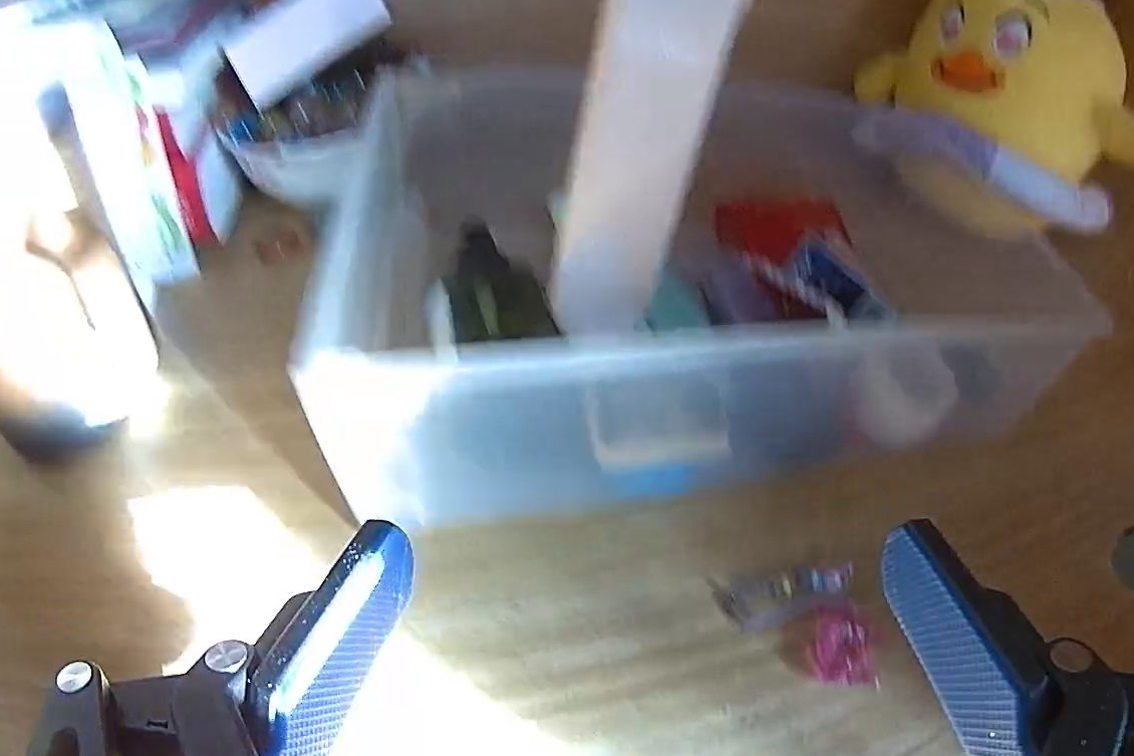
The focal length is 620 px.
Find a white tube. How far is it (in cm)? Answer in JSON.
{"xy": [674, 9], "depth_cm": 12.2}
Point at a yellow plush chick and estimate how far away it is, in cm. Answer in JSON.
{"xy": [1014, 54], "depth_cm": 26.3}
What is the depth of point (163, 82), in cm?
16.9
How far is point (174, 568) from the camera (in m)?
0.144
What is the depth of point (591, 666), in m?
0.155
